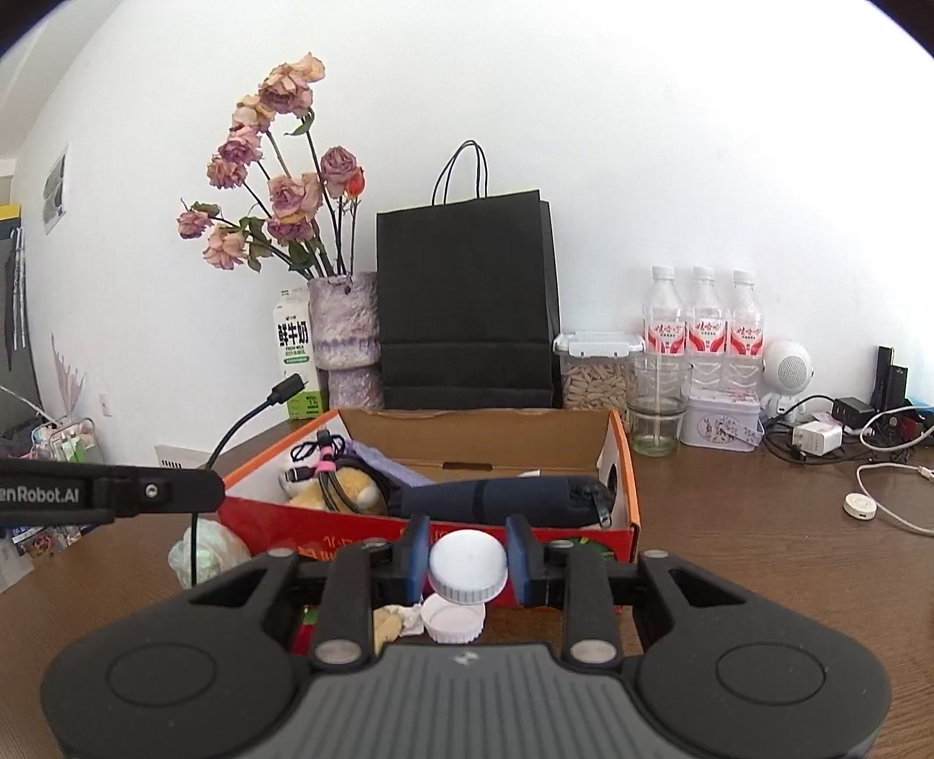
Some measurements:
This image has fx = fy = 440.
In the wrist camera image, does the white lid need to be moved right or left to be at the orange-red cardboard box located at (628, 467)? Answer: Right.
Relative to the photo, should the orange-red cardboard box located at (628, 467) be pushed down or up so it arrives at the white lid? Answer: Down.
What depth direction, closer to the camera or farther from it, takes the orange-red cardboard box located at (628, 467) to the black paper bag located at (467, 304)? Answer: Farther.
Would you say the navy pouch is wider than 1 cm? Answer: Yes.
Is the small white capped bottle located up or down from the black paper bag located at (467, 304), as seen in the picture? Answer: Down.
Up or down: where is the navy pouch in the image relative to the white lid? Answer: Up.
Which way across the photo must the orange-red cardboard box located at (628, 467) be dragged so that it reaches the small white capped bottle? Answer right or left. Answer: Left.
